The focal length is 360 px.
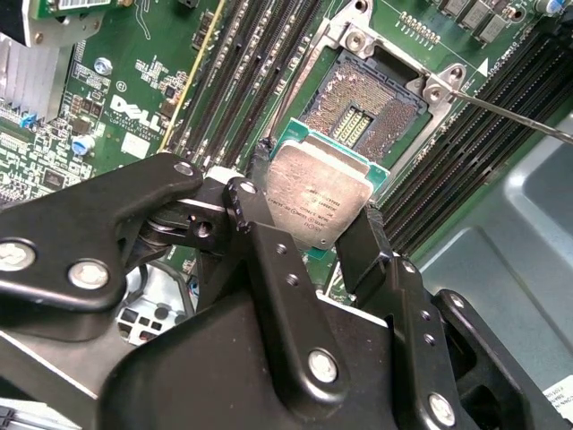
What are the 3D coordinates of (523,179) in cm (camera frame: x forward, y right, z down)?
(19.3, 13.1, -1.8)

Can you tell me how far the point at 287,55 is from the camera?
165 mm

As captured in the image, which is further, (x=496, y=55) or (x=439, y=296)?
(x=496, y=55)

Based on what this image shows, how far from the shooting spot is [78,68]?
171 mm

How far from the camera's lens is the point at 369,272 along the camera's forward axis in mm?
126

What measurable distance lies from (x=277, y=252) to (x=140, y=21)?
0.14 meters

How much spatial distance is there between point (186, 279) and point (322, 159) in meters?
0.15

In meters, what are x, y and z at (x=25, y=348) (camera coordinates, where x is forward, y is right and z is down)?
(0.055, -0.041, 0.021)

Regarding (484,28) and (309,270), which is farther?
(309,270)

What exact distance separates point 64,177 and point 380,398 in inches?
8.16

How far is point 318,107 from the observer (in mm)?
177

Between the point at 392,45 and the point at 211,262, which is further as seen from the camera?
the point at 392,45

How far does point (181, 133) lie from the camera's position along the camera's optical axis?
0.601 feet

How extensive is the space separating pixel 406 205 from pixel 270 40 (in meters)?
0.12

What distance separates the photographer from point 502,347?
10.2 centimetres

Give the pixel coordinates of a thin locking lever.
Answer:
(510, 117)

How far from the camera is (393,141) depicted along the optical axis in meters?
0.19

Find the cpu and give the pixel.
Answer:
(318, 192)

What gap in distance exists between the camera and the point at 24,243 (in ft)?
0.20
